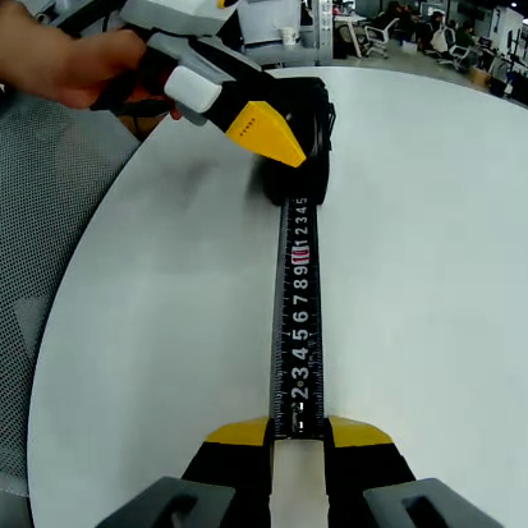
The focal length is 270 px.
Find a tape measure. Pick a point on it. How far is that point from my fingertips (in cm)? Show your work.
Where the fingertips would meet: at (298, 414), depth ≈ 12.5 cm
Tape measure: at (297, 402), depth ≈ 11.3 cm
Ahead = object depth - fingertip depth = 11.3 - 12.5 = -1.2 cm
Right of the fingertips ≈ -0.1 cm
Down from the fingertips ≈ -1.3 cm
Straight-line distance = √(ahead² + right² + down²) = √((-1.2)² + (-0.1)² + (-1.3)²) = 1.8 cm
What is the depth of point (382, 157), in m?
0.227
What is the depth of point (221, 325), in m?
0.156
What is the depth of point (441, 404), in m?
0.123
